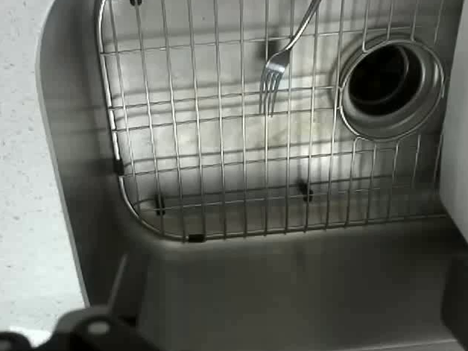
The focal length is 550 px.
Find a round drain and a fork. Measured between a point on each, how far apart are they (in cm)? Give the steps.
Round drain: at (389, 94), depth ≈ 64.6 cm
Fork: at (276, 64), depth ≈ 60.7 cm
Gap across the image ≈ 14.1 cm
Depth gap = 64.6 − 60.7 = 3.9 cm
Distance = √(gap across the image² + depth gap²) = √(14.1² + 3.9²) = 14.6 cm
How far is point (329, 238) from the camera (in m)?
0.708
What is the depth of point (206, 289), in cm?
66.0
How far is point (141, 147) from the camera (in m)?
0.656
